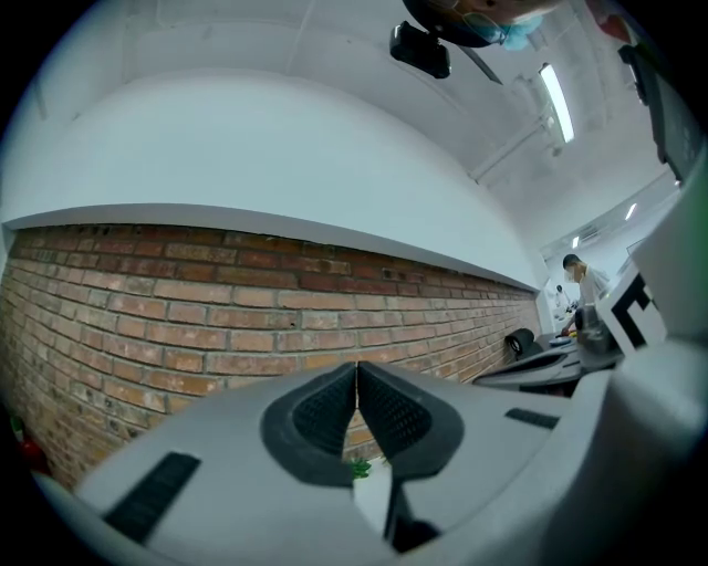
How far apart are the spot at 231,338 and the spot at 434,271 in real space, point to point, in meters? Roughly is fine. Best guess: 0.81 meters.
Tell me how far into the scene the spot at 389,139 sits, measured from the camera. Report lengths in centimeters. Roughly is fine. About 84 centimeters from the camera.
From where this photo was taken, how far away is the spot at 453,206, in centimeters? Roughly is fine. Close to 85 centimeters.
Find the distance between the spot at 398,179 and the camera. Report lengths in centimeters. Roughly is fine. It's about 66 centimeters away.
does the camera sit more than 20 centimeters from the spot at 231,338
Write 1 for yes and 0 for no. 1
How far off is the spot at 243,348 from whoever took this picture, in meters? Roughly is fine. Somewhere near 0.34 meters.
